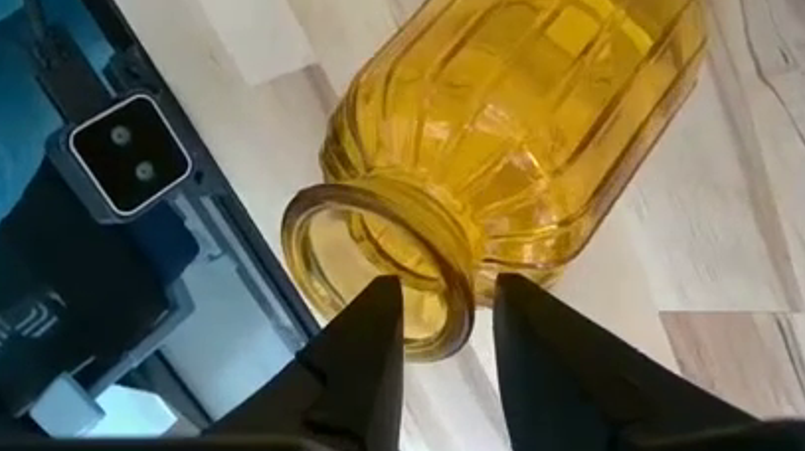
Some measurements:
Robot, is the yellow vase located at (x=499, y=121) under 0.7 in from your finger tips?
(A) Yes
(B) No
B

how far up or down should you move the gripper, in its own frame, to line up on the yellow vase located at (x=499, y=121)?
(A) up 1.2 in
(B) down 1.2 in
A

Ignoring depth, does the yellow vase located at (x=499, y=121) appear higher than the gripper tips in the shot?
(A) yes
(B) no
A

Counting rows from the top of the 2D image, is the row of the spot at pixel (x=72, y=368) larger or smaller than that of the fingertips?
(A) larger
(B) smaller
A

